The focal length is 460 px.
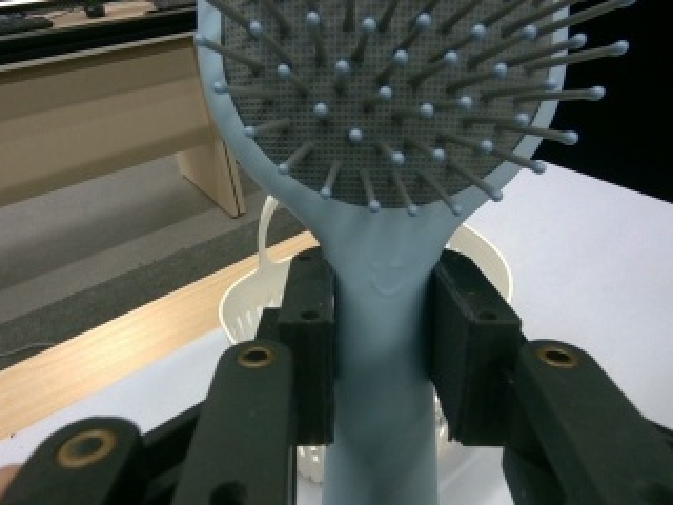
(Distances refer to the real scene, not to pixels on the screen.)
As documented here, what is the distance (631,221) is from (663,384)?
0.708 feet

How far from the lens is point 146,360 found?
38.2 centimetres

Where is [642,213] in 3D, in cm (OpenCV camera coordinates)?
(32.5, -4.1, 47.9)

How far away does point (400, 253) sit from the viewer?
0.086 m

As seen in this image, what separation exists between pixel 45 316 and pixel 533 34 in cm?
165.7

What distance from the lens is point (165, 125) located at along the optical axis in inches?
60.88

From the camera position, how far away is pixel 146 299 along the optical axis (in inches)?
57.56

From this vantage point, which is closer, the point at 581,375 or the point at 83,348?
the point at 581,375

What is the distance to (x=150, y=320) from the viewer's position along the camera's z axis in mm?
422

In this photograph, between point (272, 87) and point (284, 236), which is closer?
point (272, 87)

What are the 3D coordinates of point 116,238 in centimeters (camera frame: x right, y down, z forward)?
(-85.0, -5.3, 176.7)

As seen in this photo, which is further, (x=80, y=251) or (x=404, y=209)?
(x=80, y=251)

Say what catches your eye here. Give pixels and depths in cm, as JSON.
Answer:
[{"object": "light blue hairbrush", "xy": [390, 158], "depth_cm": 8.1}]

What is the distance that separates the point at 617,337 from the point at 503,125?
0.333 m

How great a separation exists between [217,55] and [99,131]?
1.571 metres

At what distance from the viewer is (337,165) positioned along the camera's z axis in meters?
0.081

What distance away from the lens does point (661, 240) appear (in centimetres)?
43.6

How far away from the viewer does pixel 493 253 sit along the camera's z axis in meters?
0.270
